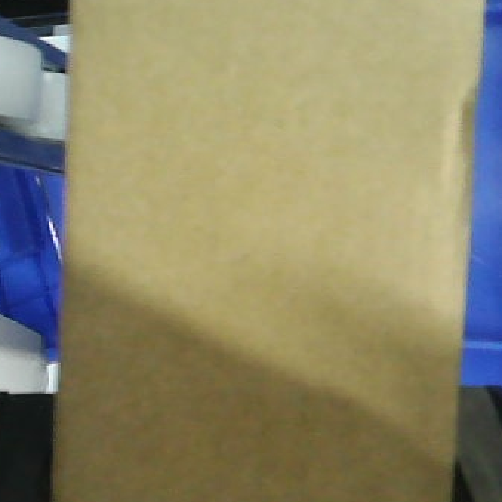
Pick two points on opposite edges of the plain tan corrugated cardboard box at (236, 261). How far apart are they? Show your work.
Physical span ≈ 4.7 cm
Opposite edges: (66, 255), (465, 270)
Span in the image = √((465 − 66)² + (270 − 255)²) = 399 px
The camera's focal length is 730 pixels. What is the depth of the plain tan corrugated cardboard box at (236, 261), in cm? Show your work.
Depth = focal length × physical span ÷ span in the image = 730 × 4.7 ÷ 399 = 8.6 cm
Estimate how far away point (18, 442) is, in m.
0.088
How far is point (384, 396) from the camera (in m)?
0.085
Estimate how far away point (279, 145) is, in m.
0.084
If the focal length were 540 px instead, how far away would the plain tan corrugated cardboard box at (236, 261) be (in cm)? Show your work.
Depth = focal length × physical span ÷ span in the image = 540 × 4.7 ÷ 399 = 6.4 cm
